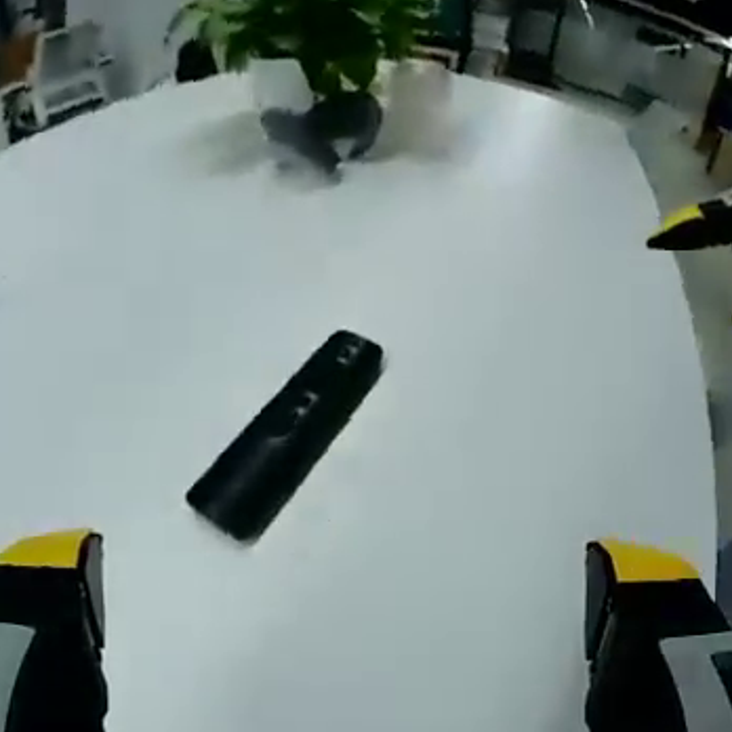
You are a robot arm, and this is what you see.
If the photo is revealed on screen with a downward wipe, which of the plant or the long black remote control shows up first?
the plant

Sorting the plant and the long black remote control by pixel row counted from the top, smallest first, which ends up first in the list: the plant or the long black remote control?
the plant

